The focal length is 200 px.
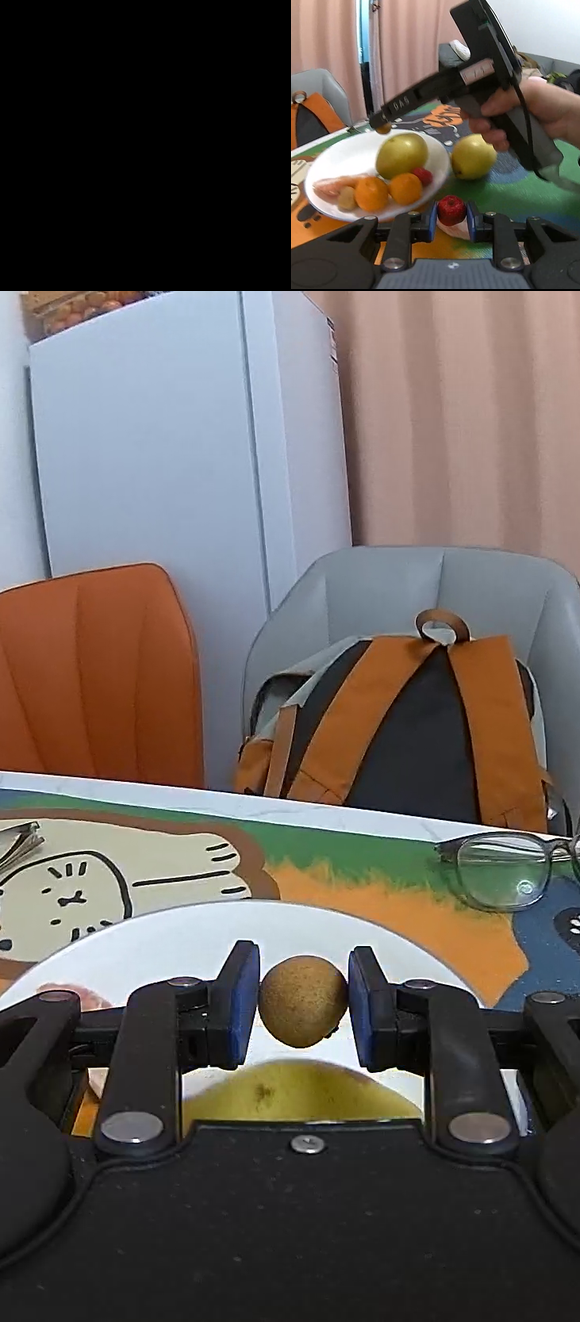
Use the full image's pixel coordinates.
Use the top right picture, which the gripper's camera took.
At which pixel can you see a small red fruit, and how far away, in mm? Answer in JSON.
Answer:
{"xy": [424, 175], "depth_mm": 248}

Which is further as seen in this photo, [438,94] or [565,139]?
[565,139]

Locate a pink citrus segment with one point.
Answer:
(455, 230)

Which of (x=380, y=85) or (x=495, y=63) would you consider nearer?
(x=495, y=63)

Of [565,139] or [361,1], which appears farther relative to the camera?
[361,1]

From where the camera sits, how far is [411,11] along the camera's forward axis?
1543 millimetres

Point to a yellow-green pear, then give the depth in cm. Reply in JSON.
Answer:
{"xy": [401, 156], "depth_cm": 25.2}

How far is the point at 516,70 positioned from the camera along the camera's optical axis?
0.502 ft

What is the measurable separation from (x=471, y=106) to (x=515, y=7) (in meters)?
2.598

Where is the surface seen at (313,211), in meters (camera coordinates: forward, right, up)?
(0.228, -0.171, -0.088)

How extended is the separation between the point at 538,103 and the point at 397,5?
175.5cm

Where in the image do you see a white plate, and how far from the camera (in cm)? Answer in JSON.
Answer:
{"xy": [329, 163], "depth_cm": 27.8}

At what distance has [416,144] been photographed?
0.879ft

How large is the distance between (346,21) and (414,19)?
67.3 cm

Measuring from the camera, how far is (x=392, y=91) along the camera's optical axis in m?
1.740

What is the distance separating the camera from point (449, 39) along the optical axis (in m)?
2.134

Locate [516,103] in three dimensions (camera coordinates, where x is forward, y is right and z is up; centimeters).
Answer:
(17.2, 7.4, 3.9)

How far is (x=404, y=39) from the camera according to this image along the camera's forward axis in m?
1.623

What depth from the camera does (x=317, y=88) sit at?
2.276 feet

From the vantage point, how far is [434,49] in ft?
6.444

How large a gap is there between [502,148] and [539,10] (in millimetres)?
2501
